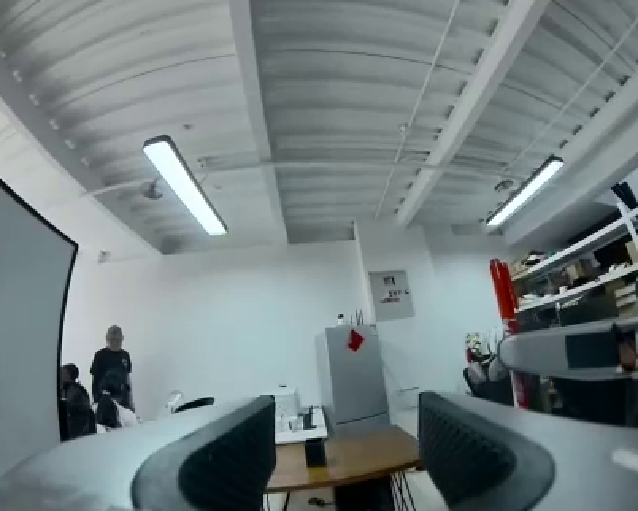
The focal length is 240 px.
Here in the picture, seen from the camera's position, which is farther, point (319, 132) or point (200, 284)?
point (200, 284)

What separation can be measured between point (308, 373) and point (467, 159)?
2.70 metres

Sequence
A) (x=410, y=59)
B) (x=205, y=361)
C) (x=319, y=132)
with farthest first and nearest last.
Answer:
1. (x=205, y=361)
2. (x=319, y=132)
3. (x=410, y=59)

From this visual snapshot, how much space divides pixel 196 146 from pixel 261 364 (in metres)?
2.14

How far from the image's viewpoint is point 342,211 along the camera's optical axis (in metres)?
2.76

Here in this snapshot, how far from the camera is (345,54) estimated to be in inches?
47.14

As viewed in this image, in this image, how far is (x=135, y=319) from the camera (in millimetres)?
2544

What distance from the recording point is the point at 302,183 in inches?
89.24

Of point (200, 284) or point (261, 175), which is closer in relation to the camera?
point (261, 175)

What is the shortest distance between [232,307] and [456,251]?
2958mm

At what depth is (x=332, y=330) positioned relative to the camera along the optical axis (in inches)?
78.28

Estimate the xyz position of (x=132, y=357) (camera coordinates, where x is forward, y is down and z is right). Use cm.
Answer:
(235.9, 117.9, -225.6)

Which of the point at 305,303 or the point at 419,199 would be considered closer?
the point at 419,199

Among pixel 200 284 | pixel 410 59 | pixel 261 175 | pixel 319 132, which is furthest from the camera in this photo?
pixel 200 284

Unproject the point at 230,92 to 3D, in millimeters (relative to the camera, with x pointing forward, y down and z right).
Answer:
(1376, -1058, -583)

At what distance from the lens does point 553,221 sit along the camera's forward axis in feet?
7.67

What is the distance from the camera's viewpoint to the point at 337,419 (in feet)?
5.50

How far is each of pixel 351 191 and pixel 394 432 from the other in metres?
2.13

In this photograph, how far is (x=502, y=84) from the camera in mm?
1259

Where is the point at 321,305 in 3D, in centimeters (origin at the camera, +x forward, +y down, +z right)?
(264.0, 56.1, 2.3)

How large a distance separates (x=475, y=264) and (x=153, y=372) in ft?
14.12

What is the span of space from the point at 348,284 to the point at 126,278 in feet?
9.56

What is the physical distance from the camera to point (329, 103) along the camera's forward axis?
152.0 centimetres
